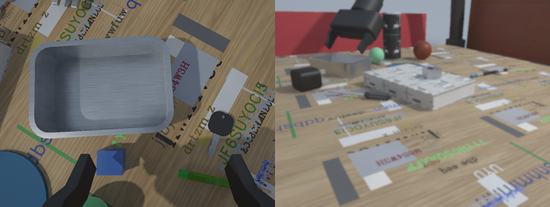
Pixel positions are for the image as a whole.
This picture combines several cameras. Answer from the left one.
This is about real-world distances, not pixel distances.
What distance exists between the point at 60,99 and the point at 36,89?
28mm

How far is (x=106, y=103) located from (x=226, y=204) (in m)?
0.16

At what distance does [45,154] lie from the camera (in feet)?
0.62

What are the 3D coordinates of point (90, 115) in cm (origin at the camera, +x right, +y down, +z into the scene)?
(-4.9, 1.3, 18.4)

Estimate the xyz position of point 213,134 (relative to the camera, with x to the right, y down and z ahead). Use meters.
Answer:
(0.080, 0.033, 0.165)

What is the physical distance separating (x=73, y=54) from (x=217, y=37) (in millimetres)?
158

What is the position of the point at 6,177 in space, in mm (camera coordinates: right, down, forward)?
(-133, 77, 188)

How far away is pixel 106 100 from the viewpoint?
184 mm

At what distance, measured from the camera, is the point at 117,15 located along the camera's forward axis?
0.20 m

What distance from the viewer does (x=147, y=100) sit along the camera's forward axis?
0.18 metres

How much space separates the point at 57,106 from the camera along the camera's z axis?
190mm

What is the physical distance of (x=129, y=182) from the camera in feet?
0.57

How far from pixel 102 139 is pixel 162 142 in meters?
0.07

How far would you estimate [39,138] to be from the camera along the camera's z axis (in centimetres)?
19.2

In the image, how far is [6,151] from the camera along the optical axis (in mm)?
191

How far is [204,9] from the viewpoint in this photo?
0.604ft
